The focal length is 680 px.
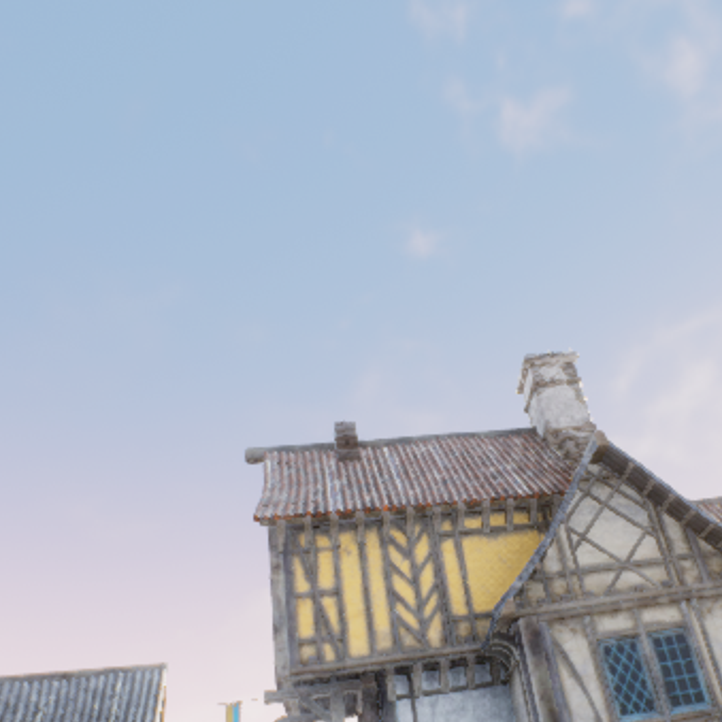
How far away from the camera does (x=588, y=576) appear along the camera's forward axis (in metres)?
11.0

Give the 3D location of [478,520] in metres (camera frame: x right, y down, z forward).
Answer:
(2.48, 3.45, 13.65)

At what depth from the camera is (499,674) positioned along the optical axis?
12.0m

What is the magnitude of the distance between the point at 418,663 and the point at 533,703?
2568mm

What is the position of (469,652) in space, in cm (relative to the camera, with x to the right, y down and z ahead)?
(207, 560, 1194)

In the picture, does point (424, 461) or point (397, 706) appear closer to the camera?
point (397, 706)

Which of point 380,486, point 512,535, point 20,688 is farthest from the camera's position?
point 20,688

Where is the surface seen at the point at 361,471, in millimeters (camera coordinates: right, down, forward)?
(74, 2714, 15541)

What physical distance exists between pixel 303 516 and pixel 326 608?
1.85 m

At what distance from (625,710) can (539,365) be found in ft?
32.3

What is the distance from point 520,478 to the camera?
14526 mm

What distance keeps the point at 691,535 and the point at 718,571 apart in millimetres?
788

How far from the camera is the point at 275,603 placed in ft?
41.1

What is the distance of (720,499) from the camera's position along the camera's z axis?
15054 millimetres

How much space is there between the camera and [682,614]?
10442mm

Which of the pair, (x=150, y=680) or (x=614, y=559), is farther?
(x=150, y=680)

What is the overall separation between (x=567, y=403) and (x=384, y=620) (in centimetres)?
781

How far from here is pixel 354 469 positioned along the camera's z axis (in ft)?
51.3

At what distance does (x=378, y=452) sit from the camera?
1659 centimetres

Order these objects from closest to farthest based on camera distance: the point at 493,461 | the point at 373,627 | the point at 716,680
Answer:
the point at 716,680
the point at 373,627
the point at 493,461

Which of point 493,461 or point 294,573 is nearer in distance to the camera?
point 294,573

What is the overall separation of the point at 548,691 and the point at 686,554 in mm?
3594

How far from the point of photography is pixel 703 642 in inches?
399
